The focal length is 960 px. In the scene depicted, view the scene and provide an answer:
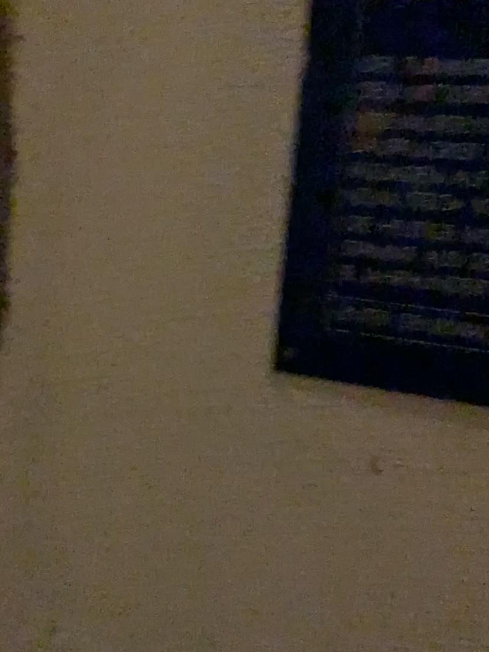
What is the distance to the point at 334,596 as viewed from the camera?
0.57 meters

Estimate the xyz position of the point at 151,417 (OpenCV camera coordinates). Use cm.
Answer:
(-6, 6, 60)

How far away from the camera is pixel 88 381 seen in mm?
614

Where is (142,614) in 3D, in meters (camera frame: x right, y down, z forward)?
(-0.07, 0.18, 0.61)

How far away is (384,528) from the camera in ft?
1.82

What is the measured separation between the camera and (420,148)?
1.72ft

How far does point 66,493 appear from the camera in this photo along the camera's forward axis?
630 mm

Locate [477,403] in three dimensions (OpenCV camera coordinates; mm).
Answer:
(128, 42, 527)

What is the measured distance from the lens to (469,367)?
1.72 feet

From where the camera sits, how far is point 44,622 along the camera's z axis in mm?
648

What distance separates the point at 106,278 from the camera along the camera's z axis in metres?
0.60

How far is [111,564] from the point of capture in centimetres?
62

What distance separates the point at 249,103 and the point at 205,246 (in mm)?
88

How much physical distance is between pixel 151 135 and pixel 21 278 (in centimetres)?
13
